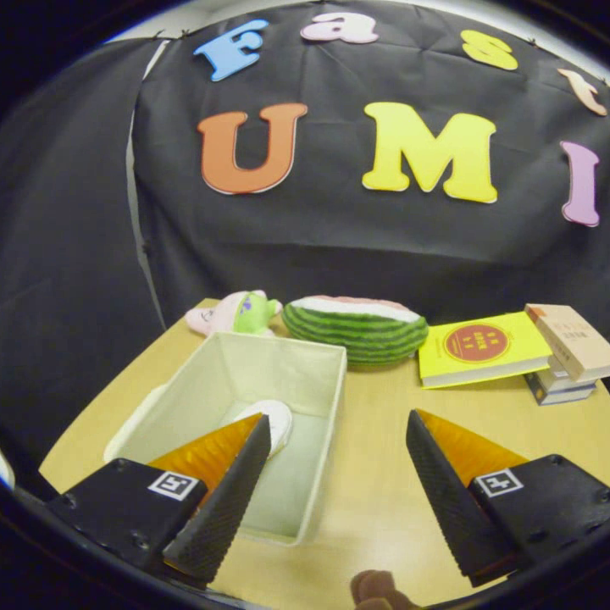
Would a gripper nudging the yellow book straight to the image's vertical midline push it left or right?
Left.

If something struck the yellow book on its right as seen in the photo, would the yellow book move toward the edge or the middle of the frame?
The middle.

